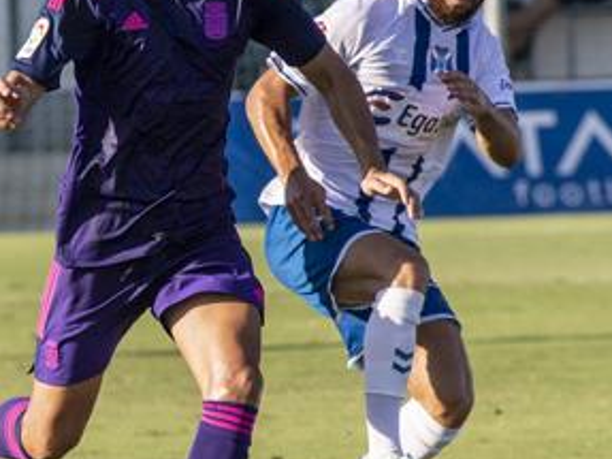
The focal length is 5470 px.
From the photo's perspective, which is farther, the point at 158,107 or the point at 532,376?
the point at 532,376

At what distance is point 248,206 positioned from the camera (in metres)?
40.2

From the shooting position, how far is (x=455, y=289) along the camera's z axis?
3431cm

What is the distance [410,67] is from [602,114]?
24.1 metres

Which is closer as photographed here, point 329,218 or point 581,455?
point 329,218

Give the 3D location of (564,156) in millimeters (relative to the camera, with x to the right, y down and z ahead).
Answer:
(1909, -536, 40462)

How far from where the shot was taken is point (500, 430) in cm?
2192

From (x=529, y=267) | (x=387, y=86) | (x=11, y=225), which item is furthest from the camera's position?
(x=11, y=225)

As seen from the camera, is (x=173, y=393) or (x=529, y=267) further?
(x=529, y=267)

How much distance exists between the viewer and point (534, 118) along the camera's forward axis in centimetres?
4059

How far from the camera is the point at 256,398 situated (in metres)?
13.6

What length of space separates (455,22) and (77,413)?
2576 millimetres

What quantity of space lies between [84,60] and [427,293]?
2.58 metres

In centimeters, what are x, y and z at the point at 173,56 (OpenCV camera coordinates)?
(-34, -44, 1391)

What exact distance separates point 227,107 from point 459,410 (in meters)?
2.00

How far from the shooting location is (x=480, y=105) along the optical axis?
51.7 ft

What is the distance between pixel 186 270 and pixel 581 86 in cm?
2650

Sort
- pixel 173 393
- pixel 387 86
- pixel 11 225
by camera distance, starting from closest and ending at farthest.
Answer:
pixel 387 86
pixel 173 393
pixel 11 225

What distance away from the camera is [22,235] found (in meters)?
44.4

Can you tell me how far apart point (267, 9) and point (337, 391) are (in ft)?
33.1

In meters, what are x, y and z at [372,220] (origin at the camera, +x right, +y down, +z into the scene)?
(0.20, -0.03, 16.62)

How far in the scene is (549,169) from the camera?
40431 millimetres

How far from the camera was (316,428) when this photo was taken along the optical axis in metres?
22.1
